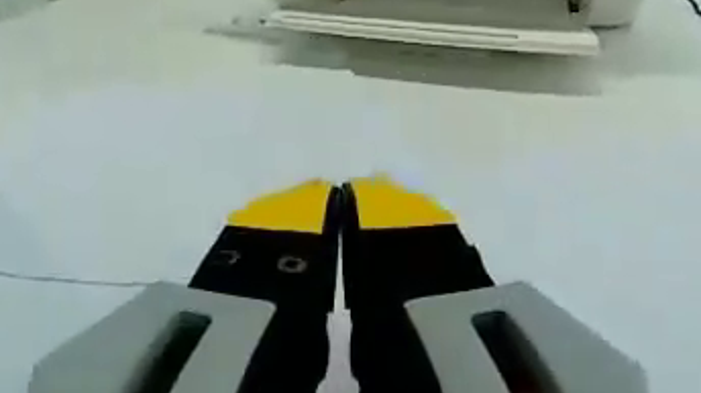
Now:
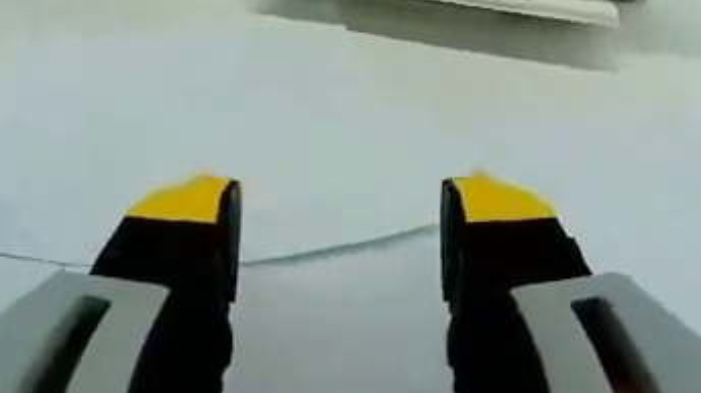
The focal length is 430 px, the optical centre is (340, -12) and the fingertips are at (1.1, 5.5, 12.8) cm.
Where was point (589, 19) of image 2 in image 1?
[573, 50]
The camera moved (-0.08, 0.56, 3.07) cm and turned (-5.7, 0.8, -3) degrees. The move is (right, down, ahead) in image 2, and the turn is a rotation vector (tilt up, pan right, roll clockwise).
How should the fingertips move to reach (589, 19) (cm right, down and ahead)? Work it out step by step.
In image 1: (573, 50)
Lens distortion: too large to triangulate
Estimated depth ~ 22.5 cm
Right of the camera ~ 14.9 cm
Down from the camera ~ 1.9 cm
From the fingertips = (right, down, depth) - fingertips = (14.9, 1.9, 22.5) - (1.1, 5.5, 12.8) = (13.8, -3.6, 9.7) cm
Between the fingers? no
